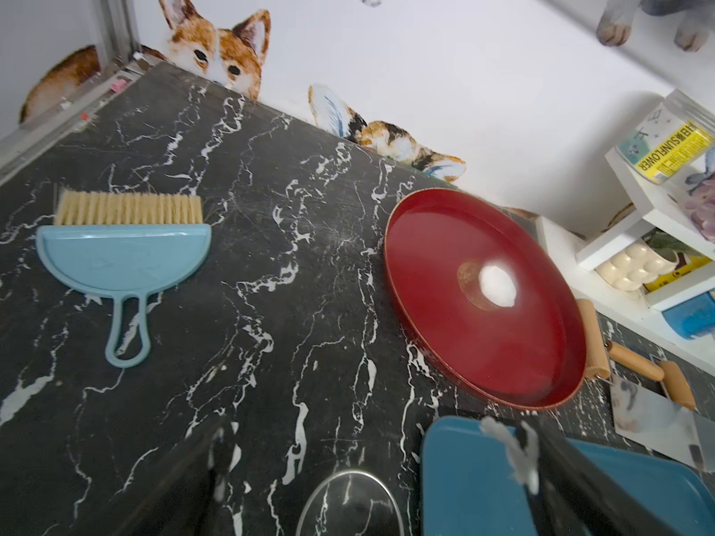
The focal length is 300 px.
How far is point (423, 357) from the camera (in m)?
0.314
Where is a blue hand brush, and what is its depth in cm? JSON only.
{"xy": [122, 246], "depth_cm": 25.1}
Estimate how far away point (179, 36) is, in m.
0.427
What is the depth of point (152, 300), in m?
0.245
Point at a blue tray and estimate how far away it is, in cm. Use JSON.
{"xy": [473, 499], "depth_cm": 25.1}
